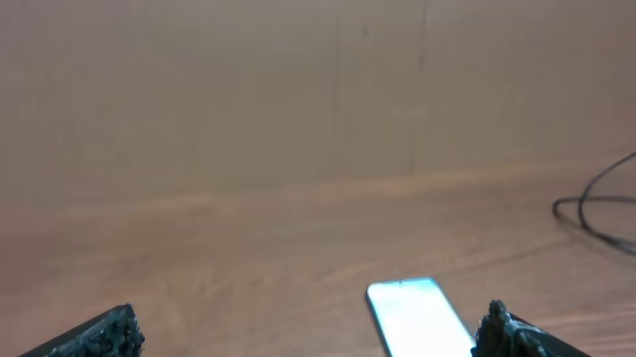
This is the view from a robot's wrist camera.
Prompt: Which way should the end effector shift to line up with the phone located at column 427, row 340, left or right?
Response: My answer: right.

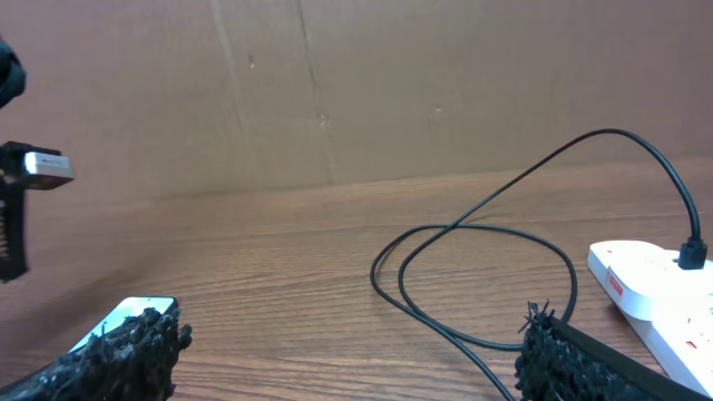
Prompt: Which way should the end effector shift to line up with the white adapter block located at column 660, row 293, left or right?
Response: My answer: right.

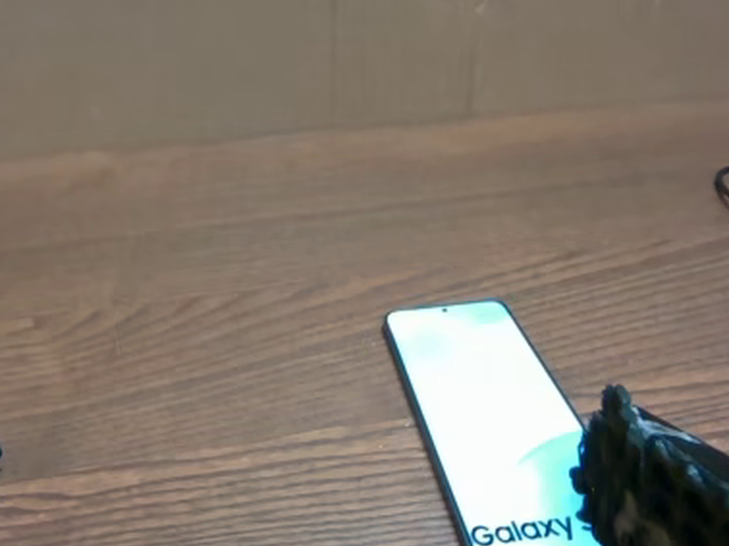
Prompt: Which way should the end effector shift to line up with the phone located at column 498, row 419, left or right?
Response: My answer: right.

